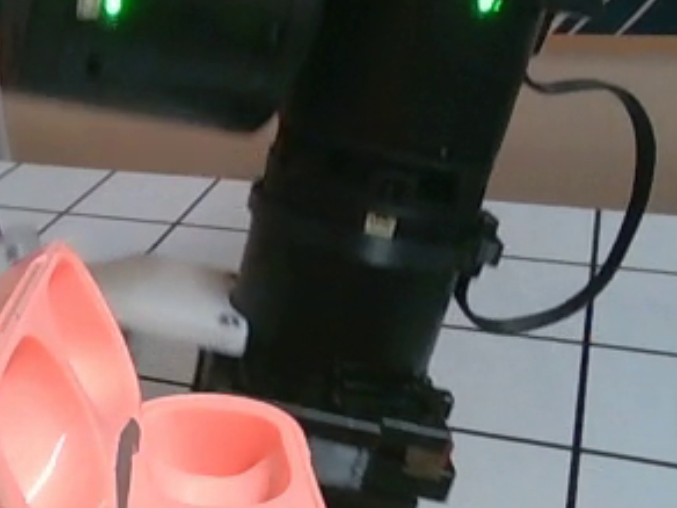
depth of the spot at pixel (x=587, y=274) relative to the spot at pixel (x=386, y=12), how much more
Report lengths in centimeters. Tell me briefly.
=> Something like 41.1 centimeters.
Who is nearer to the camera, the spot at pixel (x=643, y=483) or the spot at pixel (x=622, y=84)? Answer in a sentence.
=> The spot at pixel (x=643, y=483) is closer.
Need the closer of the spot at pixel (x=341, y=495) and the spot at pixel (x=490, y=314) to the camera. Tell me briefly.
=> the spot at pixel (x=341, y=495)
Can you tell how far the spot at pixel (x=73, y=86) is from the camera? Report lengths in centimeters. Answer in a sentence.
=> That's 18.8 centimeters.
